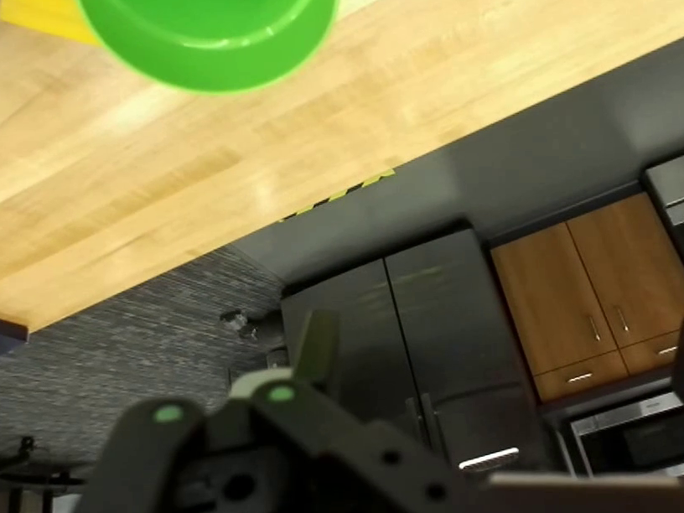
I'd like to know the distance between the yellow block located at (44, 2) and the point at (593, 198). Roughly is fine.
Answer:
Approximately 2.5 meters
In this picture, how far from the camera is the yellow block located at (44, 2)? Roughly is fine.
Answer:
Approximately 0.3 meters
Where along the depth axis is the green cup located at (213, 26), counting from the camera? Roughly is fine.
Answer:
Approximately 0.3 meters
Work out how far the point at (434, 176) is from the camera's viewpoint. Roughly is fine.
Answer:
Approximately 2.3 meters
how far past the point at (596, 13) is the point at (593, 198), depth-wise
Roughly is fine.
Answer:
Approximately 2.1 meters
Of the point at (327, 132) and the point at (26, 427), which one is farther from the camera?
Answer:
The point at (26, 427)
